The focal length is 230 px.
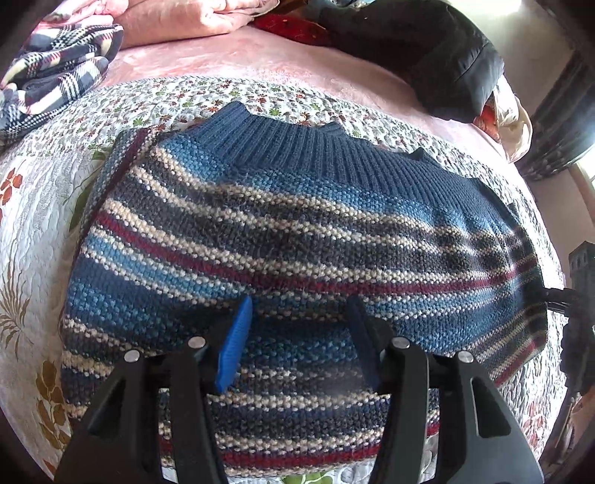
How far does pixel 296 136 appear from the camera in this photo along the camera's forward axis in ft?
0.592

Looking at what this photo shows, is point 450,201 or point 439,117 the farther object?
point 439,117

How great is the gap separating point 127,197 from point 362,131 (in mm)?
264

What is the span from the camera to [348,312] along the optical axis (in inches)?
4.42

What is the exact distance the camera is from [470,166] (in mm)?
322

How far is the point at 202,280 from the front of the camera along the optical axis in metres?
0.115

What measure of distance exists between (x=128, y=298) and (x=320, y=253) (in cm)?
11.0

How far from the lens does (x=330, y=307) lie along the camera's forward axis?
0.119 m

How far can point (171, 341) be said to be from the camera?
3.77 inches

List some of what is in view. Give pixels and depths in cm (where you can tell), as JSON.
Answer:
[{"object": "bed", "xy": [230, 60], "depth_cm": 28.9}, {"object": "black jacket", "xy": [439, 55]}, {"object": "striped knitted sweater", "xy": [290, 231], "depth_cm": 13.3}, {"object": "plaid cloth", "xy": [56, 77]}]

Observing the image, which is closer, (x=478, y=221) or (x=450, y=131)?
(x=478, y=221)

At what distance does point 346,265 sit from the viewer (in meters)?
0.130

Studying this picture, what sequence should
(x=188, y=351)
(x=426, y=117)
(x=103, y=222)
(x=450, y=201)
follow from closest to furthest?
(x=188, y=351), (x=103, y=222), (x=450, y=201), (x=426, y=117)

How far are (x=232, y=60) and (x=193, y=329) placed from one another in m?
0.414

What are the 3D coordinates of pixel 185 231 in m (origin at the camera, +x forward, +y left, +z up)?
(0.123, 0.066, 0.008)

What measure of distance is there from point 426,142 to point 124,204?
1.303 feet

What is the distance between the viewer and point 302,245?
0.131 m

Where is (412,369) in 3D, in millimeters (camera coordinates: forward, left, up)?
(61, -38, -41)
